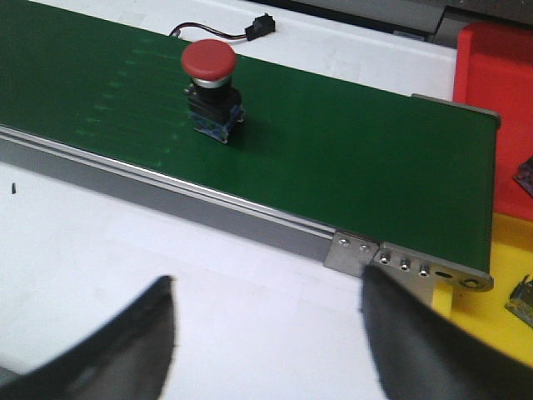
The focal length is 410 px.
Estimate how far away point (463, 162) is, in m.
0.336
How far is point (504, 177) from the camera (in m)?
0.409
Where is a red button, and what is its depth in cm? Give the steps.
Pixel: (208, 58)
Endpoints: (181, 60), (236, 60)
Size in pixels = 236 − 181 = 55 px
Physical size ≈ 3.7 cm
Distance from the camera = focal length × physical size / size in pixels = 410 × 3.7 / 55 = 27.6 cm
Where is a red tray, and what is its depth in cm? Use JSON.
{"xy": [495, 53], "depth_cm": 48.9}
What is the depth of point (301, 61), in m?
0.489
